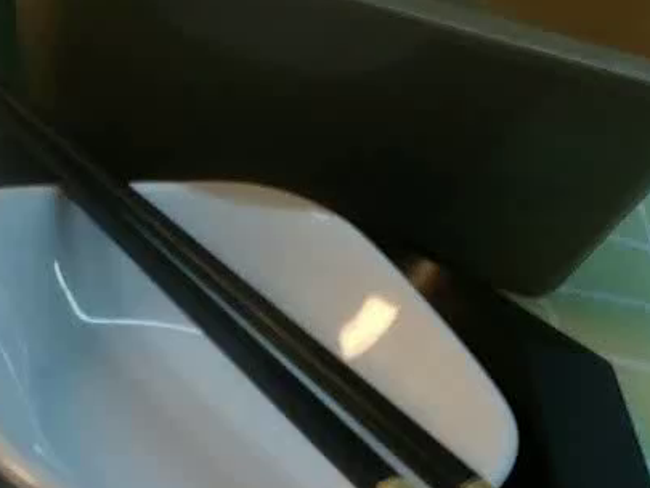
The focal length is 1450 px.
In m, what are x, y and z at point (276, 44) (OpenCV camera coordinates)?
(-0.012, -0.048, 0.352)

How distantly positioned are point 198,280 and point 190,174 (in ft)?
0.176

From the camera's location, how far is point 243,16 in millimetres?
347

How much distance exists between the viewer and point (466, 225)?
39.8 cm

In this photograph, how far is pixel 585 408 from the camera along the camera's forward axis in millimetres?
342

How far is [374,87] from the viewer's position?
0.361 metres

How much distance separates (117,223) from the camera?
351 millimetres

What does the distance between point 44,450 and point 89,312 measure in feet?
0.166

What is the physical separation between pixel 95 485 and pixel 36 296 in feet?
0.194

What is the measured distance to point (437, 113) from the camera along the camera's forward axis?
367 mm

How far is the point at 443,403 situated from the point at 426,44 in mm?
85

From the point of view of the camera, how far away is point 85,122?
380 mm

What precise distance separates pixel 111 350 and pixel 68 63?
0.073 m

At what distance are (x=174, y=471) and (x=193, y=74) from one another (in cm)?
10.3

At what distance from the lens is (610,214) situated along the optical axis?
1.299 ft

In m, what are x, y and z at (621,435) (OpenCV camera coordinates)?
(0.070, 0.045, 0.340)

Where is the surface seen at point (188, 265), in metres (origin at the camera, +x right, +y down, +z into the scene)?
(-0.033, 0.005, 0.349)

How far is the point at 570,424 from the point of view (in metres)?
0.335
